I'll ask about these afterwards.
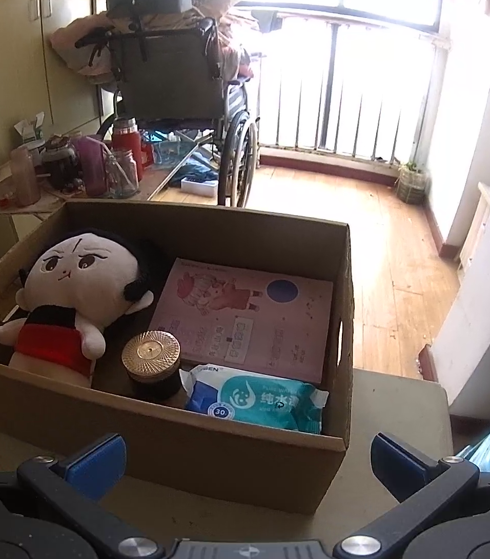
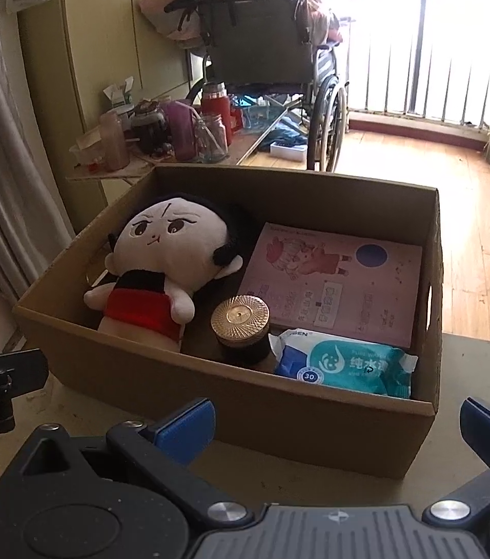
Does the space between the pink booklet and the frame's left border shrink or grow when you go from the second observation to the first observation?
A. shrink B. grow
A
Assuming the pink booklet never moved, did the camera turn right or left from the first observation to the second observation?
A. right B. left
B
